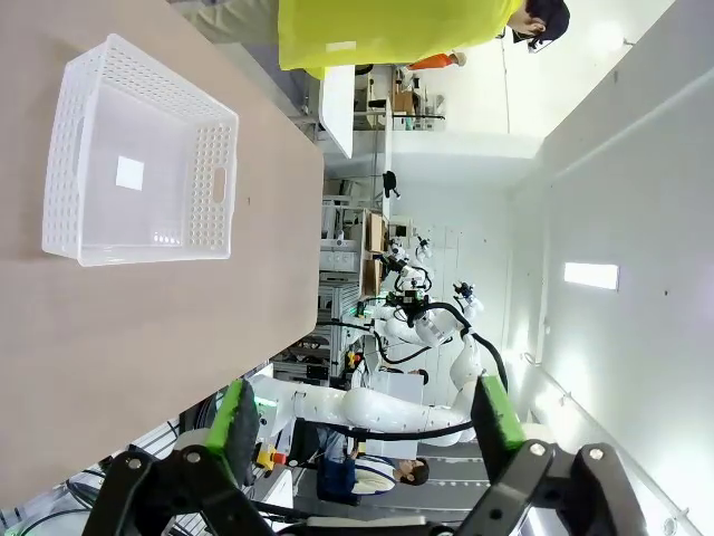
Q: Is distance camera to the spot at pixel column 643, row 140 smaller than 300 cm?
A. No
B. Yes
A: B
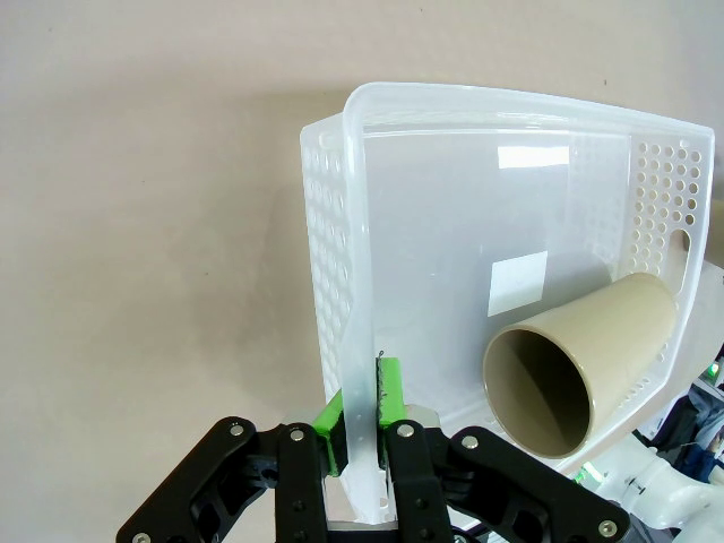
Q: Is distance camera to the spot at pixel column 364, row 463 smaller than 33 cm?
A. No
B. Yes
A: B
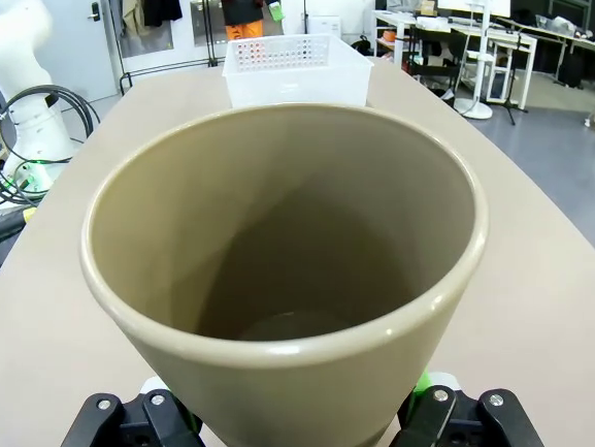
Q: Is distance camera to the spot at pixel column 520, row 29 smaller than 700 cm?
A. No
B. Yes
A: B
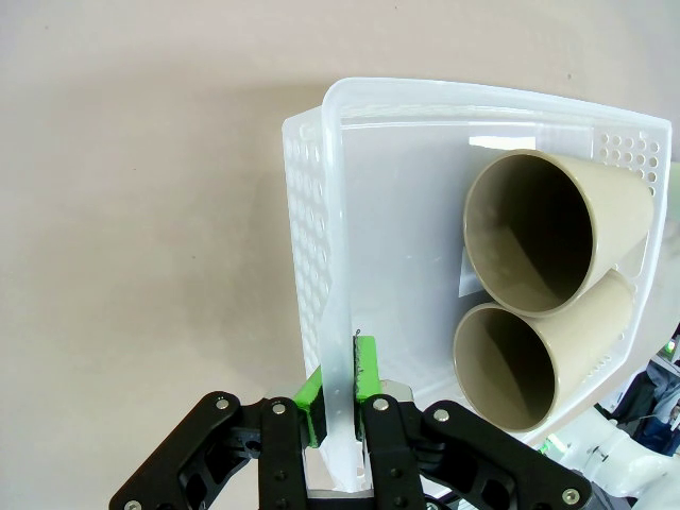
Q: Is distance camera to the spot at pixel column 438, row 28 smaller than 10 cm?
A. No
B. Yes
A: A
